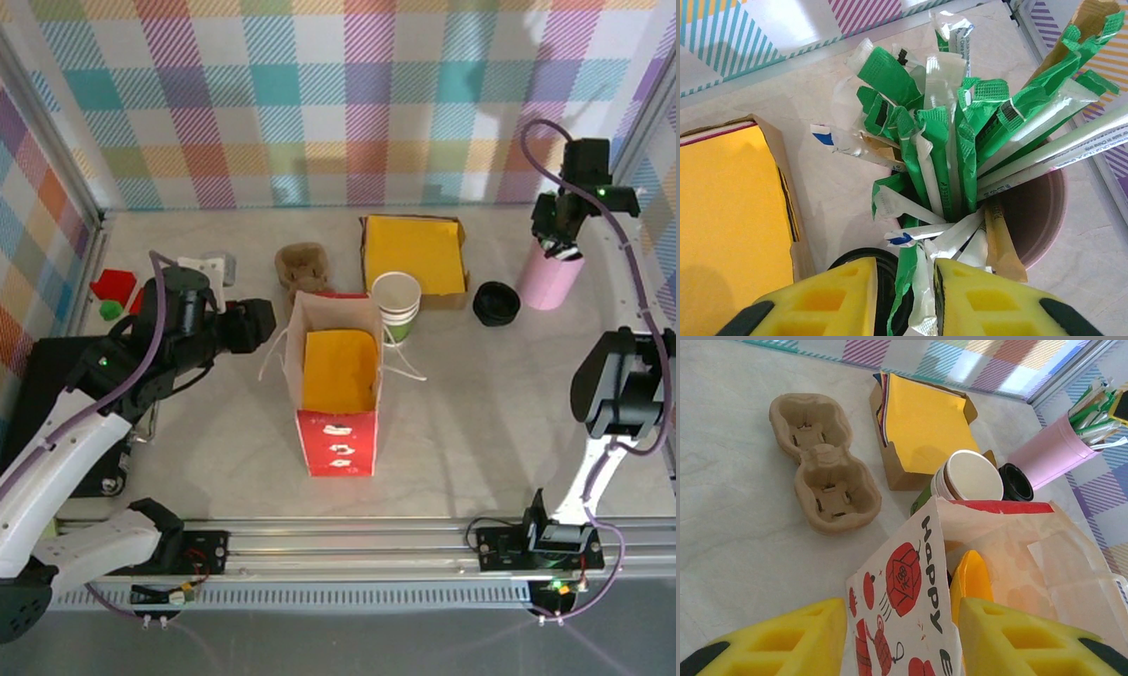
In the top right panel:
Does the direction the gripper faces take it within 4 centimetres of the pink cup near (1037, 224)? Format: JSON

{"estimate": false}

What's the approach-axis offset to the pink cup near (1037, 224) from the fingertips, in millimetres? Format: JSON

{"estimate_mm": 68}

